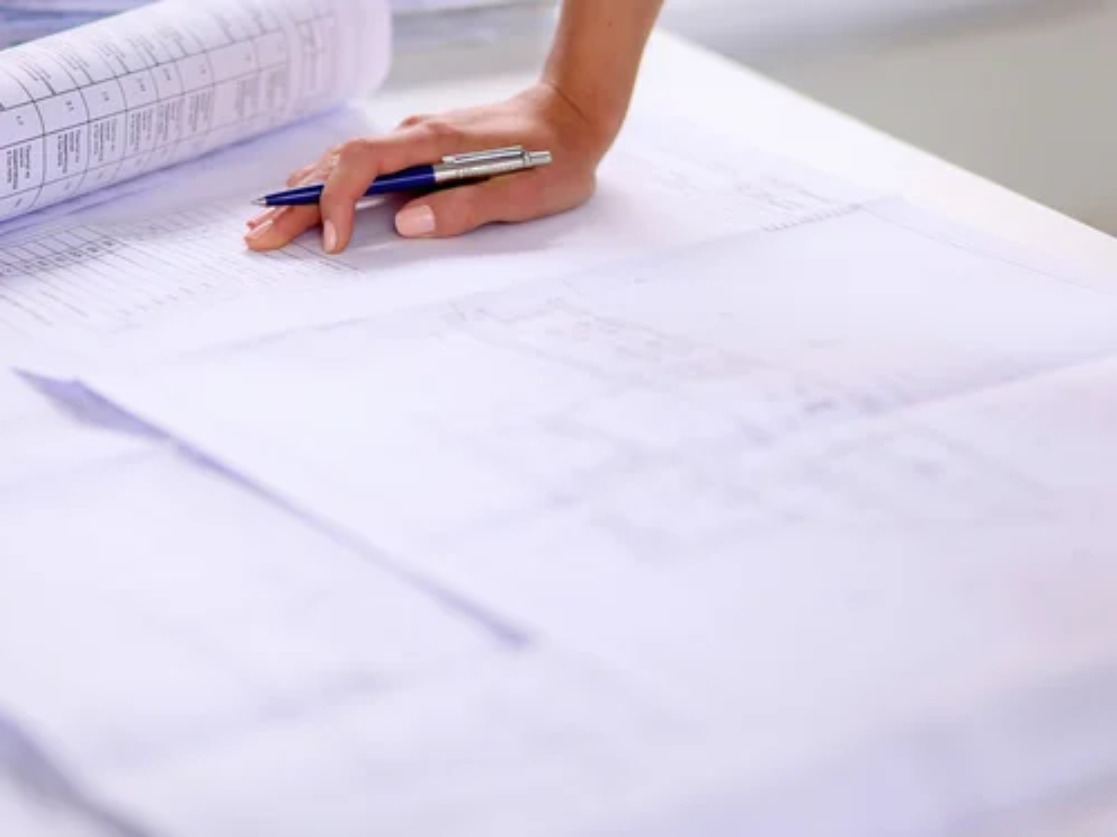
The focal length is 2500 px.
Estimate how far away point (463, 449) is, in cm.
86.5
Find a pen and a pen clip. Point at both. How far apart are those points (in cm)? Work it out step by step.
Pen: pixel (427, 175), depth ≈ 105.3 cm
Pen clip: pixel (485, 157), depth ≈ 105.9 cm
Offset in the image plane ≈ 2.6 cm
Depth offset = 105.9 − 105.3 = 0.6 cm
Straight-line distance = √(offset in the image plane² + depth offset²) = √(2.6² + 0.6²) = 2.7 cm
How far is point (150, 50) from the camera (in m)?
1.064
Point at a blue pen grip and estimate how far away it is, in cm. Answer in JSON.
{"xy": [378, 186], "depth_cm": 104.6}
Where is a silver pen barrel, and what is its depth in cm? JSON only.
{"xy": [488, 166], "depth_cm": 105.8}
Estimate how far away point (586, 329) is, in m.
0.948
